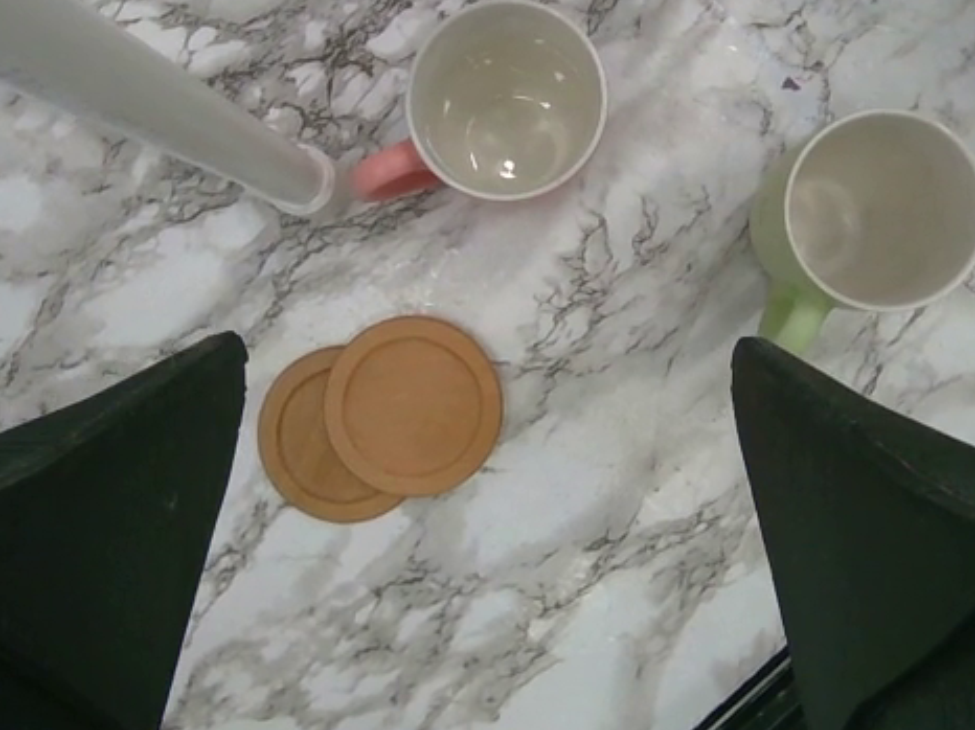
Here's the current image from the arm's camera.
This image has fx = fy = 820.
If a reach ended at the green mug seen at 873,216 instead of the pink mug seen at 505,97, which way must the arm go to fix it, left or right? Left
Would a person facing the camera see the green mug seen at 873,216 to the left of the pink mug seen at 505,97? Yes
